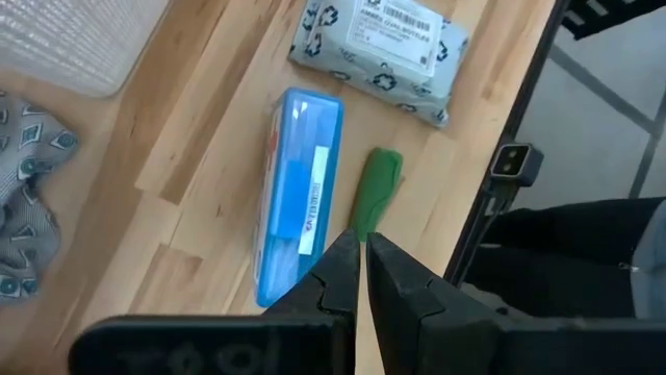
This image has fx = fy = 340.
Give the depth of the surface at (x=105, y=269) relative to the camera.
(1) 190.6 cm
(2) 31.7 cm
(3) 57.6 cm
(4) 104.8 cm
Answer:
(2)
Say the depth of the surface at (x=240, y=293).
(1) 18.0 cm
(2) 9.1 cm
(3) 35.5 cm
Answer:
(3)
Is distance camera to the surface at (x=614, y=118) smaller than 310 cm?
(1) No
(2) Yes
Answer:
(2)
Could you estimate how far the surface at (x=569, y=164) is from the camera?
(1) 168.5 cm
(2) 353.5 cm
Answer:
(1)
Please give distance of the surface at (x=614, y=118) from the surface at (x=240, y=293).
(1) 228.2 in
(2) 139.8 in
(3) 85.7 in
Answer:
(3)
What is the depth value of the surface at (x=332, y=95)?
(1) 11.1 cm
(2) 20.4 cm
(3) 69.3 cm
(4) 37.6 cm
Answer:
(4)
